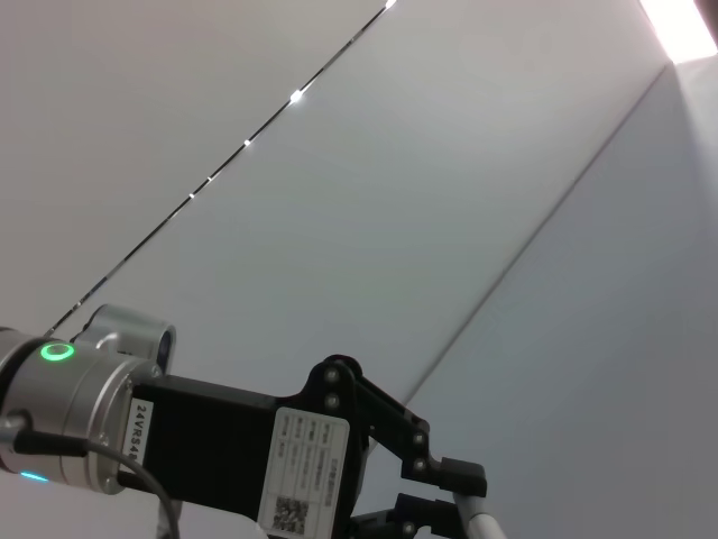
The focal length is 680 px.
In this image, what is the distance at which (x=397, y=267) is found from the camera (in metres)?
0.854

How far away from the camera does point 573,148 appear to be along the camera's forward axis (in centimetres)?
98.1

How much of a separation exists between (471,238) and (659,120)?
0.330m

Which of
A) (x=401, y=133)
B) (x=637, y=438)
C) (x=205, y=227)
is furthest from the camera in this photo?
(x=401, y=133)

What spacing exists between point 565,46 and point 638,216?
29.5 centimetres

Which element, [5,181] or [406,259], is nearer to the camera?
[5,181]

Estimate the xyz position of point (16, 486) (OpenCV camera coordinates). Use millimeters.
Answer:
(-337, 207, 658)

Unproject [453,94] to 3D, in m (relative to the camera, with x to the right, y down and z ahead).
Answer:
(0.115, -0.234, 0.903)

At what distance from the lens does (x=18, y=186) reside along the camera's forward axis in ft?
2.095

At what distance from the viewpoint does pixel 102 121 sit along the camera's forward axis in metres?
0.671

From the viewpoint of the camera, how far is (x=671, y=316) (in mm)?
693

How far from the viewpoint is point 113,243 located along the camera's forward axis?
0.685m

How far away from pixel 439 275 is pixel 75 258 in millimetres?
433

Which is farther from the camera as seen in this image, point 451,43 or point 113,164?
point 451,43

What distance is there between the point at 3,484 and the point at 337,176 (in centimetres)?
47.7

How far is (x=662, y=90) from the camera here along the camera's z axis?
1.025 metres

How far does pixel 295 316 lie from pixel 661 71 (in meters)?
0.702

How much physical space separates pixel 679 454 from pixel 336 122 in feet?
1.694

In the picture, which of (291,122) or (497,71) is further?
(497,71)

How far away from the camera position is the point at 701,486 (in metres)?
0.544

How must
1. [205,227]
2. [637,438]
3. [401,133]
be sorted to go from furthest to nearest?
[401,133] → [205,227] → [637,438]

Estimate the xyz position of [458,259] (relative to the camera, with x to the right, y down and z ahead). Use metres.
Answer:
(0.120, -0.015, 0.891)

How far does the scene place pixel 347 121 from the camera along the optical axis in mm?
837
